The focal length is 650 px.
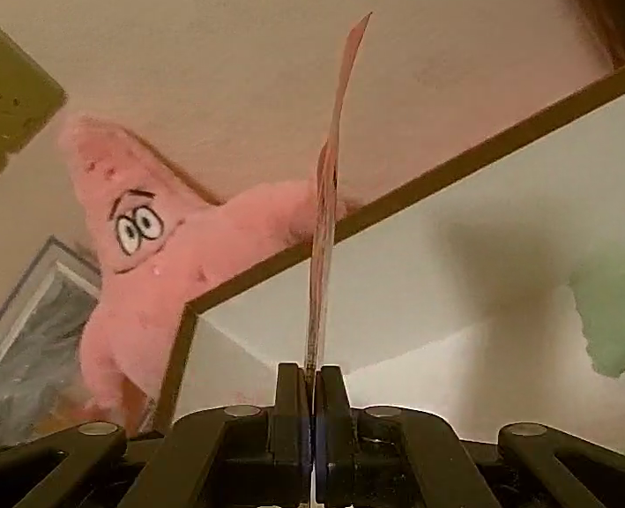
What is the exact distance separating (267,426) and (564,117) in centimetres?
24.9

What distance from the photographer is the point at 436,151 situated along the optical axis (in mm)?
511

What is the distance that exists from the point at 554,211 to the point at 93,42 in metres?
0.340

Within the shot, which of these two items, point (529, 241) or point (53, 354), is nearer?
point (529, 241)

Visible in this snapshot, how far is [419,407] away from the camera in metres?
0.397

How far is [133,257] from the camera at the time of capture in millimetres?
464

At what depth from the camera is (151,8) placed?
438 mm

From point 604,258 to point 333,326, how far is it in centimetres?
17.2

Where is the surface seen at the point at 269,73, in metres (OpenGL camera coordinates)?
(-0.031, 0.131, -0.471)

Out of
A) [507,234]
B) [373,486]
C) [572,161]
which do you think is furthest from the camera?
[507,234]

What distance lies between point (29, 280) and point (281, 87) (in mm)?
268

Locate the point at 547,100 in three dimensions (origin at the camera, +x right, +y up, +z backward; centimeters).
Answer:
(18.3, 11.7, -48.0)

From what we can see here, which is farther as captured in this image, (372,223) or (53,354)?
(53,354)

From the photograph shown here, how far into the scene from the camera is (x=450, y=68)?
46.6cm

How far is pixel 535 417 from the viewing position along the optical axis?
33.6cm

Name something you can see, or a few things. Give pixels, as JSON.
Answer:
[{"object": "thin pink sheet", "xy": [321, 245]}]

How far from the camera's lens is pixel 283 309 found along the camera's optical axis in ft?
1.343

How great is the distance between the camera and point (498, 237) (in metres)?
0.351
